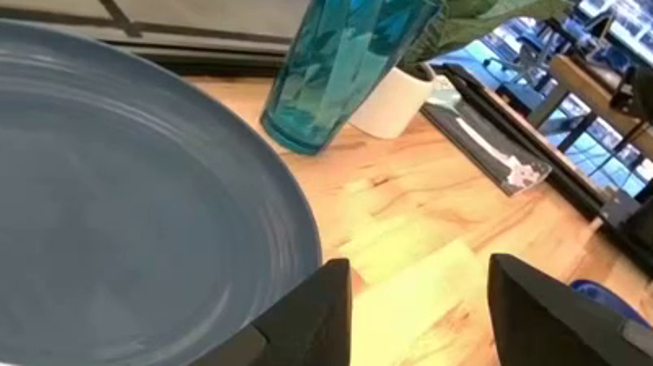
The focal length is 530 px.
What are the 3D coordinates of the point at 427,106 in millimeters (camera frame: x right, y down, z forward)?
(132, -99, 678)

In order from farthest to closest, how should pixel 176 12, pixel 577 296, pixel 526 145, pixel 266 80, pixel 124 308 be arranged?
pixel 176 12 > pixel 526 145 > pixel 266 80 > pixel 124 308 > pixel 577 296

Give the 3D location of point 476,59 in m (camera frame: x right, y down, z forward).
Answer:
(1.378, -1.133, 4.742)

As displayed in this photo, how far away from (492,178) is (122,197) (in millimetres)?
448

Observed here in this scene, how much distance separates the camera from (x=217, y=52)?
18.24 inches

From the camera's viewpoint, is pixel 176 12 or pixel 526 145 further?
pixel 176 12

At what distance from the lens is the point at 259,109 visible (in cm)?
46.1

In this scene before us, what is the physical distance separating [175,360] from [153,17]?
2473 mm

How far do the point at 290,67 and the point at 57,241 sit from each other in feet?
0.70

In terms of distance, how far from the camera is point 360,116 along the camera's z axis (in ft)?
1.74

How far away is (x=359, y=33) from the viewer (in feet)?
1.24

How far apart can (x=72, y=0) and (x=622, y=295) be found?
2.29m

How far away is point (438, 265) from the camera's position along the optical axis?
42.4cm

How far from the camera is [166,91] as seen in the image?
1.259ft

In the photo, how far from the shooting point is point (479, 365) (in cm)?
35.7

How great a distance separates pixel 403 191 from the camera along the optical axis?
0.49 m

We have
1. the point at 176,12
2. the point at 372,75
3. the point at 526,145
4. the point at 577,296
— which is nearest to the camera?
the point at 577,296

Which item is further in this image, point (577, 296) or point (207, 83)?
point (207, 83)

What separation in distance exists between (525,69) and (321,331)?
4.84 meters

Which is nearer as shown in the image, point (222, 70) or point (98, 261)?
point (98, 261)

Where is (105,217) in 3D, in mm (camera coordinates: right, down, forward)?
(-119, 19, 296)

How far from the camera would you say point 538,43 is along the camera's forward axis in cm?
440.9

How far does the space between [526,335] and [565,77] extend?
206.2 centimetres
